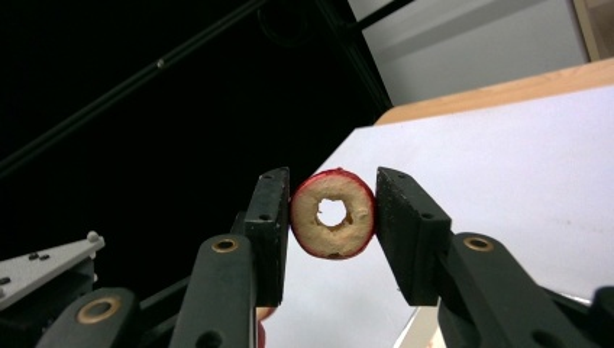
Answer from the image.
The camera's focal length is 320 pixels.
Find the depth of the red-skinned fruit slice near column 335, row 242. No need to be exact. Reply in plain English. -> 8 centimeters, roughly.
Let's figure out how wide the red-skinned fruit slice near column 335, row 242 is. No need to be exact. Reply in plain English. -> It measures about 2 centimeters.
